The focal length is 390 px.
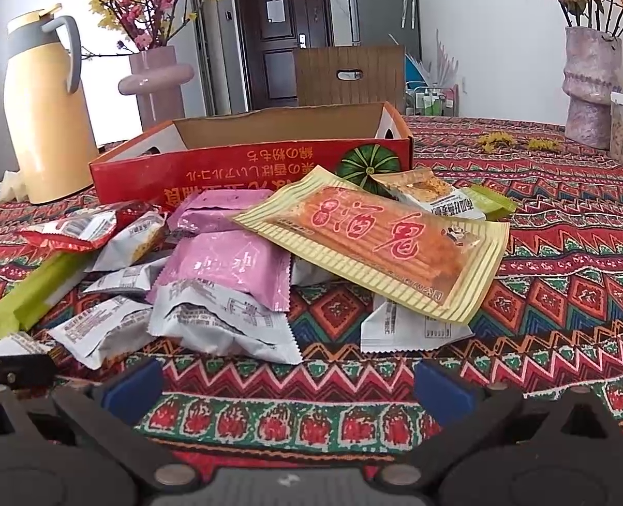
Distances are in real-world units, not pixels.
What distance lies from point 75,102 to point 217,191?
350mm

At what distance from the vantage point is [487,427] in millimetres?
67

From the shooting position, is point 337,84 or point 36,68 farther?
point 337,84

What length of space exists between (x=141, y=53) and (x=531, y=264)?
685mm

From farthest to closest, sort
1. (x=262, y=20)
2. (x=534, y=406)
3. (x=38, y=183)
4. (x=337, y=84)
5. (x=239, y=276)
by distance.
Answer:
(x=262, y=20) → (x=337, y=84) → (x=38, y=183) → (x=239, y=276) → (x=534, y=406)

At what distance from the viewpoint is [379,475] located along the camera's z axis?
0.055 metres

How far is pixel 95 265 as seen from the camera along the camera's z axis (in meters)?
0.259

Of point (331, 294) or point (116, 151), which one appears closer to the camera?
point (331, 294)

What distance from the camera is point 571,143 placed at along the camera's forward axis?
60.4cm

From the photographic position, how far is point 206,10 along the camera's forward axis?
339.2cm

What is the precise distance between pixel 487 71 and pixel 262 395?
176.8 cm

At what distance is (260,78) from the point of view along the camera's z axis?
455.4cm

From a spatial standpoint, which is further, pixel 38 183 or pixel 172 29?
pixel 172 29

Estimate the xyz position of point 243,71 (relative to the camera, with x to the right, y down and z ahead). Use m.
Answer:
(-0.815, -2.286, 4.394)

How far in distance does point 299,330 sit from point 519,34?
4.696ft

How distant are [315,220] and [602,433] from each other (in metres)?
0.223

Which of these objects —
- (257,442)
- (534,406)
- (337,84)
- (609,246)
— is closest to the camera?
(534,406)

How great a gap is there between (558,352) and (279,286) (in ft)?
0.570

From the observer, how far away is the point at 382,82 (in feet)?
4.043

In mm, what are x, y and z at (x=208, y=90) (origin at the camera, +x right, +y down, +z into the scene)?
(-1003, -1637, 3512)

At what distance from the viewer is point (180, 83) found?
0.633 meters

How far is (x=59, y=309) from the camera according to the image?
24.9 cm

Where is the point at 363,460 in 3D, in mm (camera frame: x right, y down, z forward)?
(22, 85, 141)
